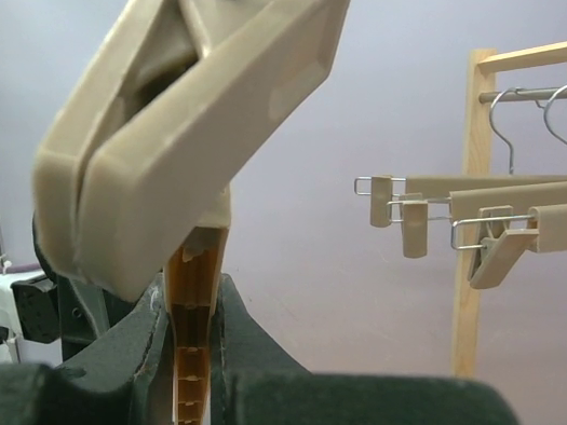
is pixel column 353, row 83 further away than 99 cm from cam nope
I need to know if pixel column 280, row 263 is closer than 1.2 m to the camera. yep
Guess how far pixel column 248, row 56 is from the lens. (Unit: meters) 0.083 m, roughly.
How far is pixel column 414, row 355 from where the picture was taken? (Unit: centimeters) It's roughly 78.5 cm from the lens.
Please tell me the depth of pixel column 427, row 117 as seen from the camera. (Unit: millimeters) It's roughly 708 mm from the lens.
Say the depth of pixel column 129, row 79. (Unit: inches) Maybe 3.0 in.
